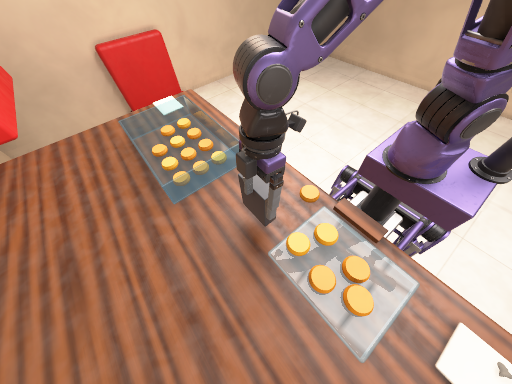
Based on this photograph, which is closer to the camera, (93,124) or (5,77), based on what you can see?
(5,77)

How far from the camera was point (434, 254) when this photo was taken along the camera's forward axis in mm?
1247

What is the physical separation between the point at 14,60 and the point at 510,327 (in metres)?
3.745

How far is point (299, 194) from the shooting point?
0.669 meters

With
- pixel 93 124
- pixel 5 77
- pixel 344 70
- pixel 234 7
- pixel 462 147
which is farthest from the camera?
pixel 344 70

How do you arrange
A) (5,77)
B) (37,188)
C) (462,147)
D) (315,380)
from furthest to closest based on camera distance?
(5,77) > (37,188) > (462,147) > (315,380)

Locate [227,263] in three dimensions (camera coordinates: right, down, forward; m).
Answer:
(-0.078, 0.197, 0.545)

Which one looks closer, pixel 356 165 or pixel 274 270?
pixel 274 270

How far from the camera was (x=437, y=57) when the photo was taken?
2.151 metres

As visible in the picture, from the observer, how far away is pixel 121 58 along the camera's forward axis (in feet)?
6.263

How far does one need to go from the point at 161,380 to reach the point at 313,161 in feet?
5.486

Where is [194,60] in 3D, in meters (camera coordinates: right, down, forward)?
(-0.758, -1.620, 2.438)

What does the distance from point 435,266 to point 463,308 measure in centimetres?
98.4

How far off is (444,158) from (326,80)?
2.650 m

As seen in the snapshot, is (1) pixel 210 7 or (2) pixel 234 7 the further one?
(2) pixel 234 7

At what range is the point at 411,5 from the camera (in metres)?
2.097

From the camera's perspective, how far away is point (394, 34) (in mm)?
2328

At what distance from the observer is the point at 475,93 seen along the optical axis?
343 millimetres

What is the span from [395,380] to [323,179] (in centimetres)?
136.9

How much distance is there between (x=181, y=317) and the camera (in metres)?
0.475

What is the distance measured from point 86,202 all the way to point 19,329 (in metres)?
0.366

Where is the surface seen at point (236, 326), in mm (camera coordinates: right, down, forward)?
(-45, 312, 459)

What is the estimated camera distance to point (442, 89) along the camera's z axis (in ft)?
1.319
